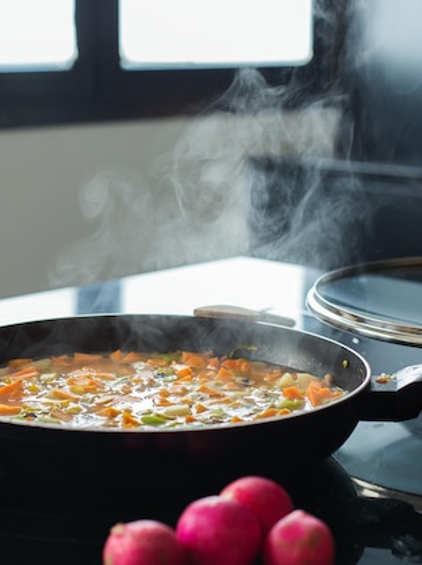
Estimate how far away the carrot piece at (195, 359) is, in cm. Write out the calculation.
Edges: (181, 360), (206, 362)
Physical size ≈ 2.8 cm
Apparent size = √((206 - 181)² + (362 - 360)²) = 25 px
Focal length ≈ 1110 px
Depth = focal length × physical size / apparent size = 1110 × 2.8 / 25 = 124.3 cm
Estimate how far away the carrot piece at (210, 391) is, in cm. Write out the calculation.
Edges: (198, 387), (222, 396)
Physical size ≈ 2.7 cm
Apparent size = √((222 - 198)² + (396 - 387)²) = 26 px
Depth = focal length × physical size / apparent size = 1110 × 2.7 / 26 = 115.3 cm
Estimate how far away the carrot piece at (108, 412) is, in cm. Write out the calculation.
Edges: (97, 410), (120, 415)
Physical size ≈ 2.2 cm
Apparent size = √((120 - 97)² + (415 - 410)²) = 24 px
Depth = focal length × physical size / apparent size = 1110 × 2.2 / 24 = 101.8 cm
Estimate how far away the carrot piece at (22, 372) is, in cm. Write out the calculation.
Edges: (10, 376), (36, 369)
Physical size ≈ 2.9 cm
Apparent size = √((36 - 10)² + (376 - 369)²) = 27 px
Depth = focal length × physical size / apparent size = 1110 × 2.9 / 27 = 119.2 cm
